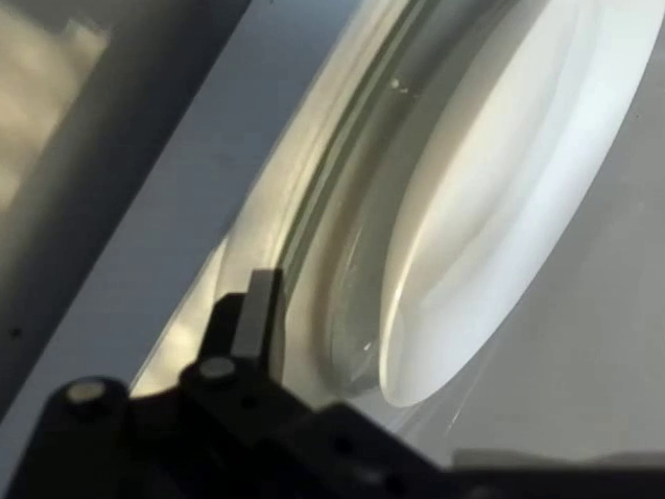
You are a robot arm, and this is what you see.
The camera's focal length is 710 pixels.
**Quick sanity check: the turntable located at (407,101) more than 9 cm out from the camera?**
yes

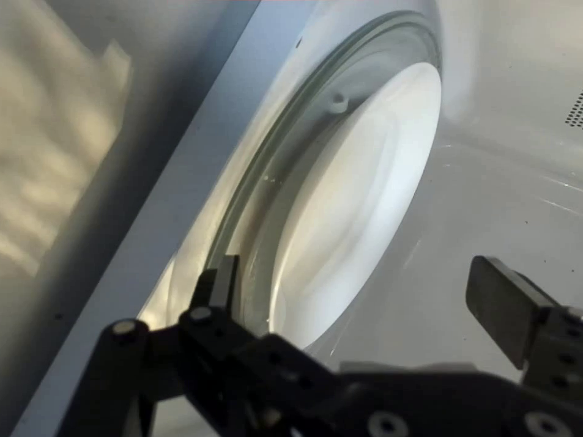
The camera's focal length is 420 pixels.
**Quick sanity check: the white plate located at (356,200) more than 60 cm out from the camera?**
no

